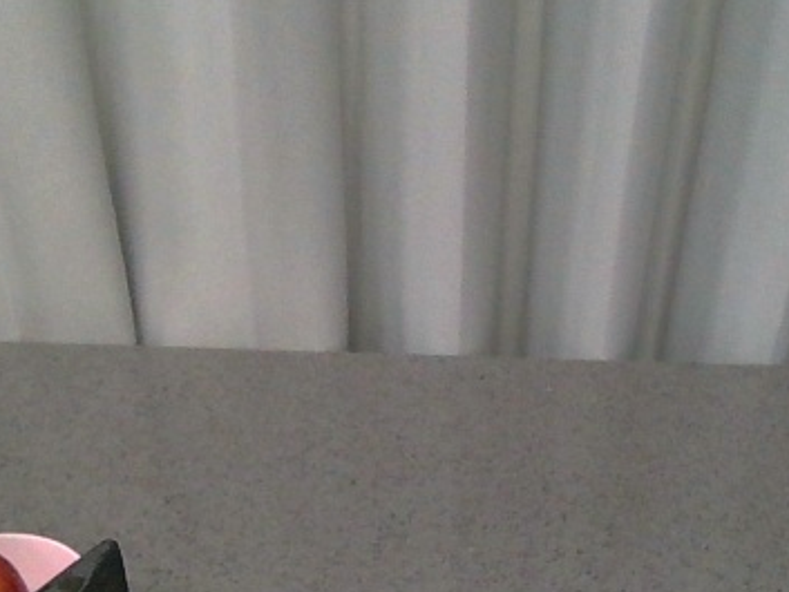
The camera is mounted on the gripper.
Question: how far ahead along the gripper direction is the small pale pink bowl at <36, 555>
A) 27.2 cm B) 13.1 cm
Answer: A

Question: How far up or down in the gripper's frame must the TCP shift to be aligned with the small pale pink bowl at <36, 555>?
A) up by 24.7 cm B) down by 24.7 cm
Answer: B

